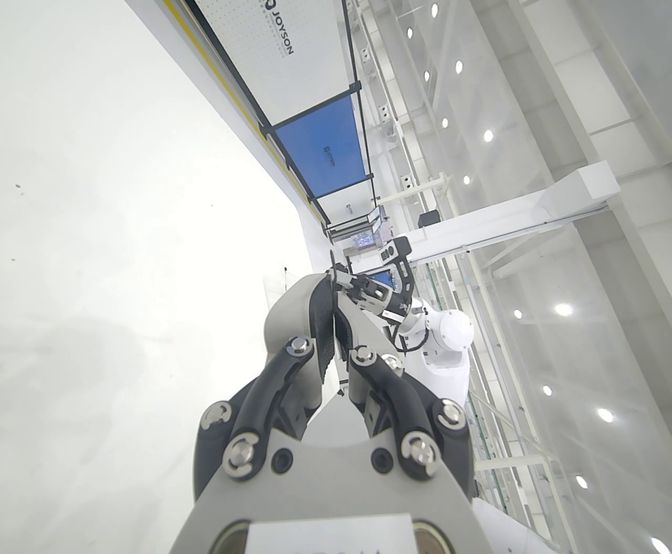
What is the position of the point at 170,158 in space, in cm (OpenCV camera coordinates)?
(-19.7, -16.3, 28.7)

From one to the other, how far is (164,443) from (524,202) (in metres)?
3.74

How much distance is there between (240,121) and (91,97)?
2.25m

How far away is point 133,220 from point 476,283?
4.98 metres

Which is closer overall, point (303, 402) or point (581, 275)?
point (303, 402)

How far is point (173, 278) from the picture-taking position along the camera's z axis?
0.25m

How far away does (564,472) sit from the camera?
3299 millimetres

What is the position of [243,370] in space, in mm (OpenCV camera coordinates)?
(-116, 103, 311)

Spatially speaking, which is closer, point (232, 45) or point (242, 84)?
point (232, 45)

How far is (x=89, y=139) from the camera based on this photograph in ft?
0.64

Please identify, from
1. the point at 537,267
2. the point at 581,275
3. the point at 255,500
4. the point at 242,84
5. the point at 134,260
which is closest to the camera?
the point at 255,500

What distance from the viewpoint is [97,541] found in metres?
0.13

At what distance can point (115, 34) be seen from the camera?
0.805ft

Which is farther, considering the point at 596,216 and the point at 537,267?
the point at 537,267

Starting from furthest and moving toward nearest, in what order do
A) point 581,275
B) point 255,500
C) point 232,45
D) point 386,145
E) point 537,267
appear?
point 386,145, point 537,267, point 581,275, point 232,45, point 255,500

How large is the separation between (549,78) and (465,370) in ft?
12.19

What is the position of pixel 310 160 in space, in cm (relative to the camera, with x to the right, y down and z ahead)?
(-25.9, -156.5, 281.4)

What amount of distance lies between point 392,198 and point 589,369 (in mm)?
3673

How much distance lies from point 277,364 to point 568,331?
4.19m

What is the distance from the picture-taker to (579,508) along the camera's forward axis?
3087 mm

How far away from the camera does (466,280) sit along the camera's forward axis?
4.39 meters

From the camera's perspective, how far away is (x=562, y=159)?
8.709 feet

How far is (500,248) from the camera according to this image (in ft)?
12.36
